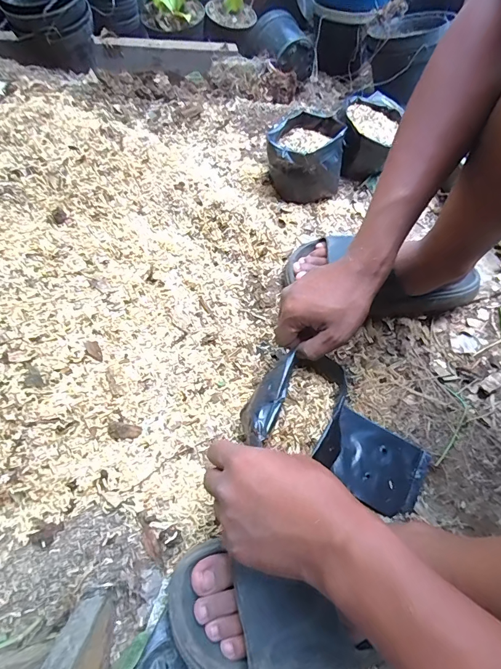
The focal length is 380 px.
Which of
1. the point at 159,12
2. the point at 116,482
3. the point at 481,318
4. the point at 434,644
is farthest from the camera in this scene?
the point at 159,12

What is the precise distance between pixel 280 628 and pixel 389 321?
38.7cm

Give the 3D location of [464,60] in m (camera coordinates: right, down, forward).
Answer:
(0.176, -0.225, 0.310)

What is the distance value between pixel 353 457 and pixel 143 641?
0.911 feet

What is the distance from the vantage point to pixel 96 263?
456mm

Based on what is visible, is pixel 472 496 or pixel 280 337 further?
pixel 472 496

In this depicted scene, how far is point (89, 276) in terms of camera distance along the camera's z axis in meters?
0.435

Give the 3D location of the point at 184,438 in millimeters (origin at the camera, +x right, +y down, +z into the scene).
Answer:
(-72, 113, 412)

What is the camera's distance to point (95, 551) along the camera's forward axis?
1.118 ft

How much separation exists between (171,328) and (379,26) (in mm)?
799

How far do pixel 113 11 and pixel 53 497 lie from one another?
0.909 meters

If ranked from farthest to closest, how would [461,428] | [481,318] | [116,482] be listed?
[481,318]
[461,428]
[116,482]

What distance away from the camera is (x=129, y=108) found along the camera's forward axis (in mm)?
742

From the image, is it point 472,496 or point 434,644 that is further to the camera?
point 472,496

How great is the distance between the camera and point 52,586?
12.74 inches

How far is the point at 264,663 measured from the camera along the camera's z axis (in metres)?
0.298

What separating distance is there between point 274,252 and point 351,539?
40.2 centimetres

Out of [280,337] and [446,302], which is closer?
[280,337]

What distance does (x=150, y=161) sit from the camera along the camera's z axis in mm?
553

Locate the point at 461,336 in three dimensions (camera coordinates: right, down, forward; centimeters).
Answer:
(31.3, 0.2, 55.8)

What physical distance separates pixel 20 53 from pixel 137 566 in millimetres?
854

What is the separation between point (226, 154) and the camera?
645 millimetres

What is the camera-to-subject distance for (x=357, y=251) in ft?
1.203
